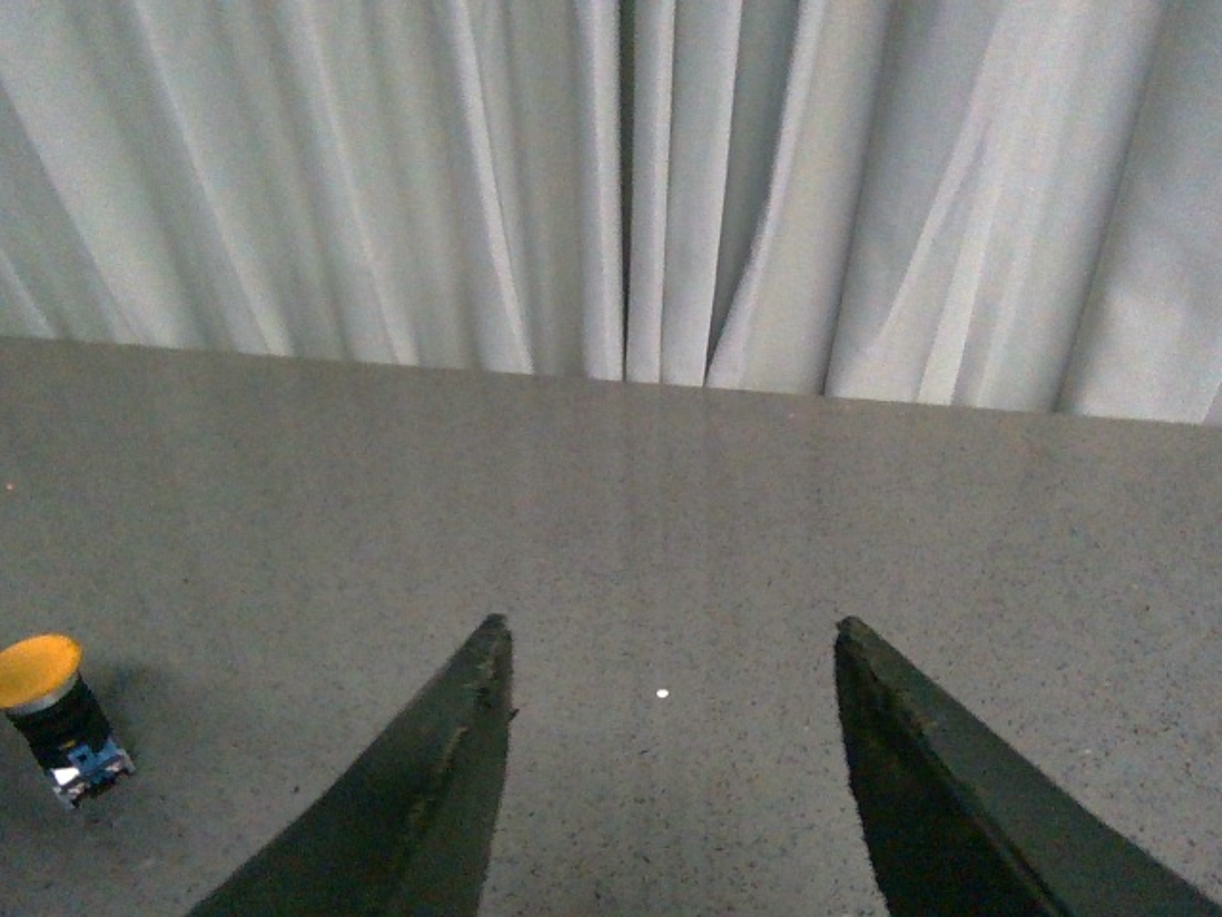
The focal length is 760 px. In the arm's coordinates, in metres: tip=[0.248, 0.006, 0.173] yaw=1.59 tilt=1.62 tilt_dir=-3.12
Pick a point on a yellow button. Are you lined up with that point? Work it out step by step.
Yellow button: pixel (35, 663)
Spot straight below the gripper: below the image
Gap right in the image ≈ -0.258 m
Gap up in the image ≈ 0.166 m
Image right, in the arm's axes = (cos(yaw), sin(yaw)) = (cos(1.59), sin(1.59)) = (-0.019, 1.000)
Image up, in the arm's axes = (-sin(yaw), cos(yaw)) = (-1.000, -0.019)
Move = gap right · image right + gap up · image up = -0.258 · (-0.019, 1.000) + 0.166 · (-1.000, -0.019) = (-0.161, -0.261) m
New position = tip + move = (0.248, 0.006) + (-0.161, -0.261) = (0.087, -0.255) m
Distance to move = √((-0.161)² + (-0.261)²) = 0.307 m
Lined up (within 0.02 m)? 0.307 ≥ 0.02, so no
